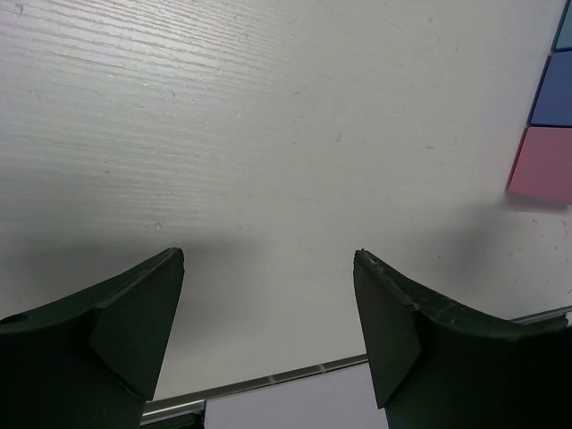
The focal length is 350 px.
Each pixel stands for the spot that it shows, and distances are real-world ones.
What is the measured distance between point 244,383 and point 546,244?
1.469 feet

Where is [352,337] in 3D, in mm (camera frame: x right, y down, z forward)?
(70, 114, 335)

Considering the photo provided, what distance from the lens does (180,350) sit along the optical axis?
25.0 cm

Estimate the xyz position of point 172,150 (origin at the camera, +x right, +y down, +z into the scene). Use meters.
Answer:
(-0.064, -0.040, 0.209)

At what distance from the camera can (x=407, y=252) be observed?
33.8 cm

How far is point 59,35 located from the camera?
16.9cm

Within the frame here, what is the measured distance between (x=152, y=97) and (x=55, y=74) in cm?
4.6

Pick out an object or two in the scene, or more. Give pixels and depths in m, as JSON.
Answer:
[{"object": "tabletop", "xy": [268, 107], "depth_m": 0.230}]

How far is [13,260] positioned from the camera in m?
0.186

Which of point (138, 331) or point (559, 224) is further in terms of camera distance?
point (559, 224)

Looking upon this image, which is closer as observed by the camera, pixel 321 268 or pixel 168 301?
pixel 168 301

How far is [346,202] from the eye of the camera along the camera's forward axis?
0.932 ft

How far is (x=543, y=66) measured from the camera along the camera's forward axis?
1.180ft

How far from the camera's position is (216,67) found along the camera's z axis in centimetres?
20.7

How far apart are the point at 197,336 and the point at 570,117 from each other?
40.0 centimetres

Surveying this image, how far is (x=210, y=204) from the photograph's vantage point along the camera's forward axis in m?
0.230

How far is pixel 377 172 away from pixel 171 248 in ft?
0.659

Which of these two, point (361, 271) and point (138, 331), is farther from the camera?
point (361, 271)
